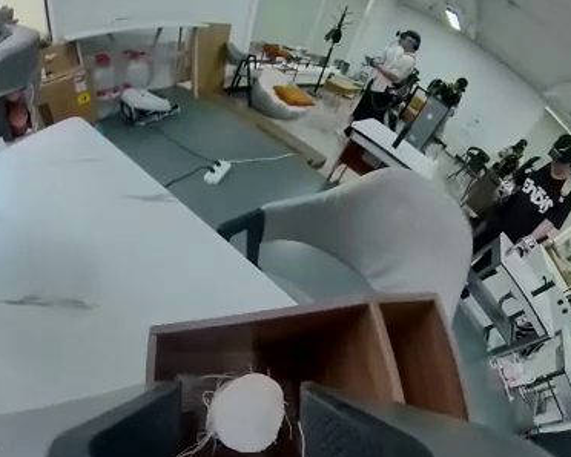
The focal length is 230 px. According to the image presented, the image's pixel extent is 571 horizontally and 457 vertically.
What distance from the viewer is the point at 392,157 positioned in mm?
1448

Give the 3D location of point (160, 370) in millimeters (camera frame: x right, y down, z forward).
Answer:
(-68, 78, 101)

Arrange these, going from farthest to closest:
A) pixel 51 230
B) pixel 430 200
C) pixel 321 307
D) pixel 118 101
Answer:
1. pixel 118 101
2. pixel 430 200
3. pixel 51 230
4. pixel 321 307

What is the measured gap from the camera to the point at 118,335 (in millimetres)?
146

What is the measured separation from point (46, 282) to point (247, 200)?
49.25 inches

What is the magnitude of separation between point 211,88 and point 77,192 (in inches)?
125.63

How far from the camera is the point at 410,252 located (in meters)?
0.489

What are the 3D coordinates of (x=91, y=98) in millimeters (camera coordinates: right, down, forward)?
(-1368, -1048, 1293)

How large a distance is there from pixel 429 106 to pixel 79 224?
4.438 metres

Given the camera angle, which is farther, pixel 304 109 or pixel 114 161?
pixel 304 109

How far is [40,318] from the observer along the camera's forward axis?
4.87 inches

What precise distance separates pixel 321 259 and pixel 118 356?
109.7cm

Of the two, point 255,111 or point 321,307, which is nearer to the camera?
point 321,307

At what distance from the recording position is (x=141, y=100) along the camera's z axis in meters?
1.504

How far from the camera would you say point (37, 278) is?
0.143 metres

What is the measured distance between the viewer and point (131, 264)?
0.190 metres

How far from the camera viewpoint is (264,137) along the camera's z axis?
6.352ft

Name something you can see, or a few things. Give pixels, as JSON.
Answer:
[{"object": "box", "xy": [338, 348]}]
